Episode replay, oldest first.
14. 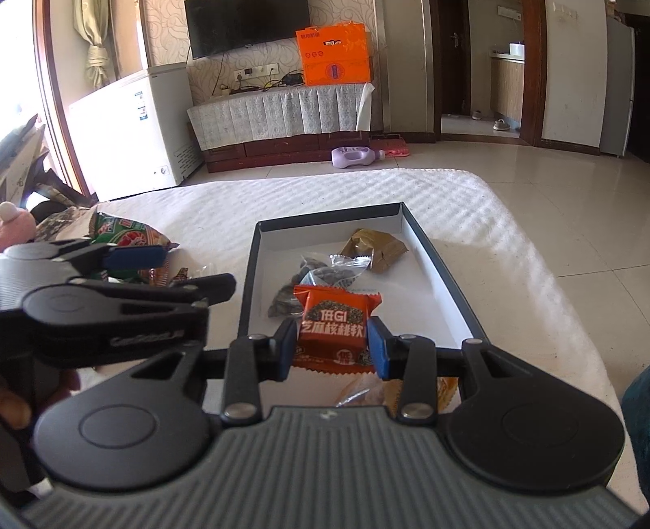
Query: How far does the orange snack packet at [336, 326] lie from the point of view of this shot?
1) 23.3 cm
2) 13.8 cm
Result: 2)
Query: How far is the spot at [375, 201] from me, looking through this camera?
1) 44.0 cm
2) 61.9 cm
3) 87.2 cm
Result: 1)
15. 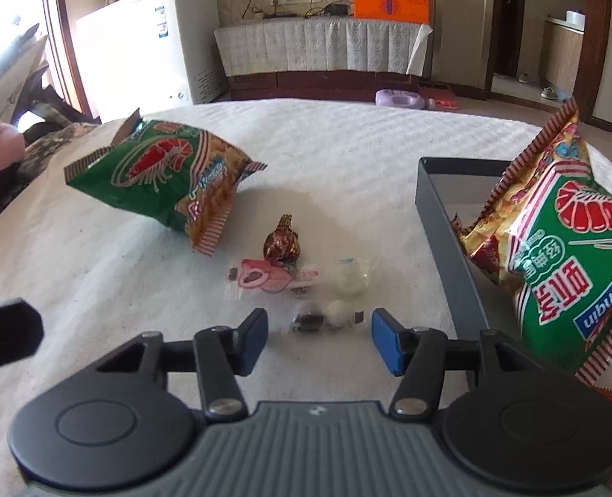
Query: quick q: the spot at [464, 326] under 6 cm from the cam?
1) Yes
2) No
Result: 2)
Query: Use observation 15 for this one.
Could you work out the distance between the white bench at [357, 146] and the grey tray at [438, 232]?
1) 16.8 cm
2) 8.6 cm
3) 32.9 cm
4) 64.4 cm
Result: 1)
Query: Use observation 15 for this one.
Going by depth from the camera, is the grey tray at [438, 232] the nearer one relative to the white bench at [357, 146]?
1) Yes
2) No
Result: 1)
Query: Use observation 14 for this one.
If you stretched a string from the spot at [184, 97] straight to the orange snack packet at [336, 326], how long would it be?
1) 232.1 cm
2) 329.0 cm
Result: 1)
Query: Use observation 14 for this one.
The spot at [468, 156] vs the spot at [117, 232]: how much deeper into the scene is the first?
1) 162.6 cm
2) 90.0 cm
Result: 1)
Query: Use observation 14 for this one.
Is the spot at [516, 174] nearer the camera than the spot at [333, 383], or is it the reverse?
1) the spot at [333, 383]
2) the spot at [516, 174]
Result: 1)
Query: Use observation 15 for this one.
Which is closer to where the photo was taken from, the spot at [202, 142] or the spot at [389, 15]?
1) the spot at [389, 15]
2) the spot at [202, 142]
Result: 2)
